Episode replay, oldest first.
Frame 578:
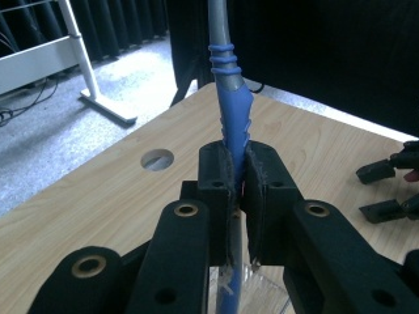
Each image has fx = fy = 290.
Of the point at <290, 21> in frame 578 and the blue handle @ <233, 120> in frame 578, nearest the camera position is the blue handle @ <233, 120> in frame 578.
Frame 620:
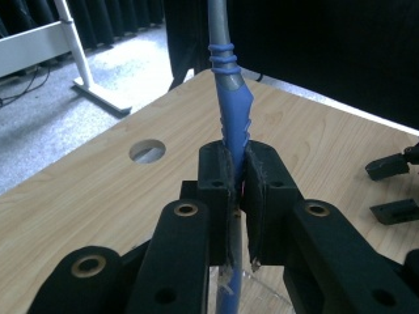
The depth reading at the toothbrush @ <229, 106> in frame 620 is 3.8 inches.
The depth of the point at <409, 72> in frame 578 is 36.0 inches.
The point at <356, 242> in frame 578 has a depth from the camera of 2.4 inches.
